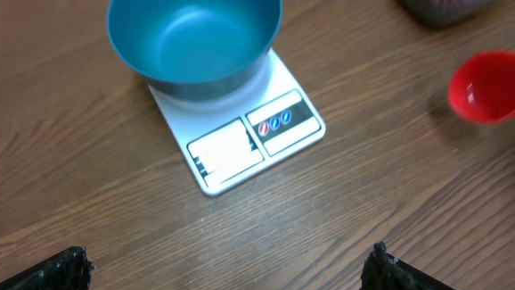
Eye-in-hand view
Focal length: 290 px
> In the wrist camera image, what side-to-side and up-down translation aligns the tool tip with the red scoop? Answer in a sentence.
Before approaching the red scoop, the arm must first move 24.9 cm to the right and 1.4 cm up.
> Hey, is the white scale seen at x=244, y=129 within 43 cm of your fingertips right now?
Yes
> I need the approach-axis distance from the fingertips to the red scoop. Answer in a sentence.
The axial distance from the jaws to the red scoop is 21.8 cm.
> How much left-right adjustment before the fingers are lined up with the bright blue bowl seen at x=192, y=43? Answer in a sentence.
With respect to the gripper tips, the lateral displacement of the bright blue bowl is 4.4 cm to the left.
> how far do I still have to push forward to be even with the bright blue bowl
Answer in a sentence.
Projected onto the approach axis, the distance from the fingertips to the bright blue bowl comes to 29.0 cm.
